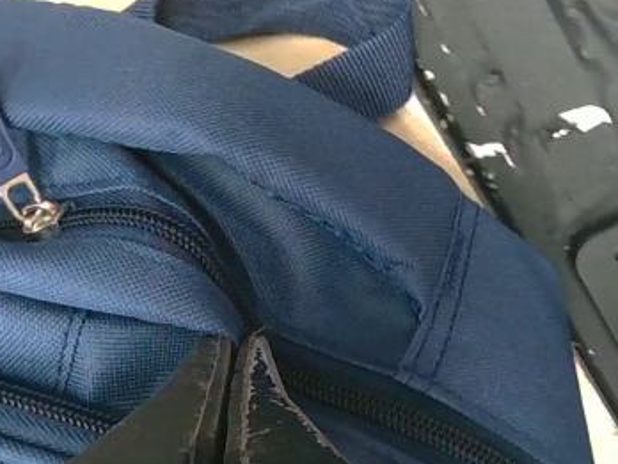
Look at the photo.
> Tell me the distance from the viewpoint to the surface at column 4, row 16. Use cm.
16.8 centimeters.
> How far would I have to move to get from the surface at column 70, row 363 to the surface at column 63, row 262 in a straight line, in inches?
0.9 inches.
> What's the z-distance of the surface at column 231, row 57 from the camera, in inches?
6.7 inches.
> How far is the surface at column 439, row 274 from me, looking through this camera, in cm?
18.0 centimeters.
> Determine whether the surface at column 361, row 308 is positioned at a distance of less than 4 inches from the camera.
Nope.
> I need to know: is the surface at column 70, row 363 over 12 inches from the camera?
Nope.
